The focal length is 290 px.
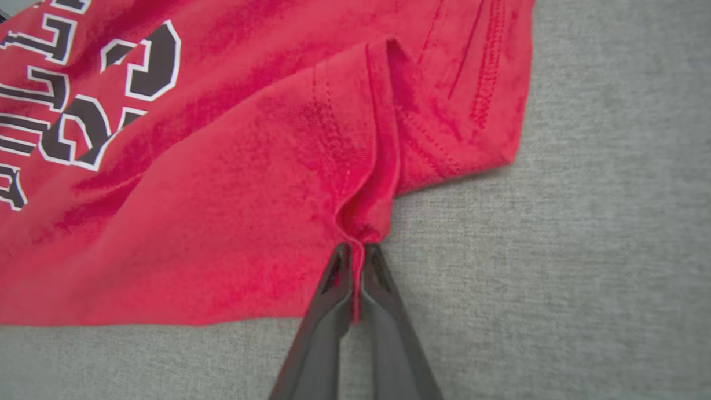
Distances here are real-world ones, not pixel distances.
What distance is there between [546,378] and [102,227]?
0.182m

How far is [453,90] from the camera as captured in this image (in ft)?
0.331

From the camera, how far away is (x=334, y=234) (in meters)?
0.098

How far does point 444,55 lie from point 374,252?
75mm

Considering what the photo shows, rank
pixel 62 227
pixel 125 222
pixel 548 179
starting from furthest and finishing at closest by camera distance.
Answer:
pixel 62 227 → pixel 125 222 → pixel 548 179

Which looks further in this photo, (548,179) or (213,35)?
(213,35)

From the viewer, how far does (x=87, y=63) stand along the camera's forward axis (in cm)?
17.0

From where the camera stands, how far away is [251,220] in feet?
0.336

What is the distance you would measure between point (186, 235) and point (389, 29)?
0.111m

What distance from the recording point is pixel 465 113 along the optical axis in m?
0.097

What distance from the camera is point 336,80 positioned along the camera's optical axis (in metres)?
0.092

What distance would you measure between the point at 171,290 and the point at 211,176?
1.97 inches

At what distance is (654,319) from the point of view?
0.223 ft

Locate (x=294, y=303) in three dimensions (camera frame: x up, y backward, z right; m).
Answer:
(-0.036, -0.096, -0.021)

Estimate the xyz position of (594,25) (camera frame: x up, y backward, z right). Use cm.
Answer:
(5.9, -9.9, 8.1)

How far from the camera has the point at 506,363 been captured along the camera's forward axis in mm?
74

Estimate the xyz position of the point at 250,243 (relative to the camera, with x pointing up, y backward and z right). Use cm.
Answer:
(-1.6, -10.4, -3.9)

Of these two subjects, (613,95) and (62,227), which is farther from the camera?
(62,227)

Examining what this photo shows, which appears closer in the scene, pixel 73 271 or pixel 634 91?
pixel 634 91

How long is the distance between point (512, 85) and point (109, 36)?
0.709ft

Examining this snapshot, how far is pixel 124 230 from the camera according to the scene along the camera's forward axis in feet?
0.350

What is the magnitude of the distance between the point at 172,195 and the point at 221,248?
0.026 meters

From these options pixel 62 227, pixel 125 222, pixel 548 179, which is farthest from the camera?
pixel 62 227
